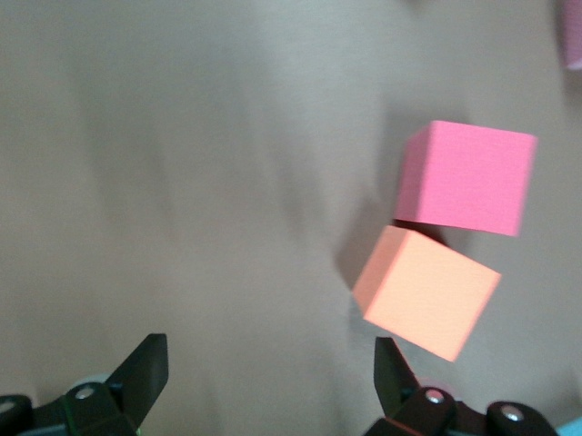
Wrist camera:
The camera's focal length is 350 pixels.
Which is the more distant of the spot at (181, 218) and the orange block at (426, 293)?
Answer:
The spot at (181, 218).
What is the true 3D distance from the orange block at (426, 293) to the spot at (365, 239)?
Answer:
7.2 centimeters.
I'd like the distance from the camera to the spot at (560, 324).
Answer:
26.7 centimeters.
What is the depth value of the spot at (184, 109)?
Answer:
26.4 centimeters.
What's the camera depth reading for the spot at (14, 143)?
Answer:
26.8 centimeters.
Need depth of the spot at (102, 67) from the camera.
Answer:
26.4 centimeters.
